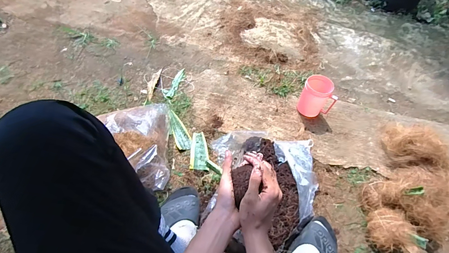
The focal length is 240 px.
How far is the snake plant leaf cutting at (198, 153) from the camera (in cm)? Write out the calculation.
Endpoints: (200, 132), (199, 170)
Physical size: about 13.1 cm
Apparent size = sqrt((200 - 199)^2 + (170 - 132)^2) = 38 px
Distance from the camera = focal length * physical size / apparent size = 240 * 13.1 / 38 = 82.7 cm
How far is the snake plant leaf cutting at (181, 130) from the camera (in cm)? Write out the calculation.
Endpoints: (170, 109), (185, 150)
Physical size: about 15.6 cm
Apparent size = sqrt((185 - 170)^2 + (150 - 109)^2) = 44 px
Distance from the camera = focal length * physical size / apparent size = 240 * 15.6 / 44 = 85.1 cm
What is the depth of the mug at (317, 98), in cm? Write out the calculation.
Endpoints: (314, 74), (314, 117)
Physical size: about 15.8 cm
Apparent size = 117 - 74 = 43 px
Distance from the camera = focal length * physical size / apparent size = 240 * 15.8 / 43 = 88.2 cm
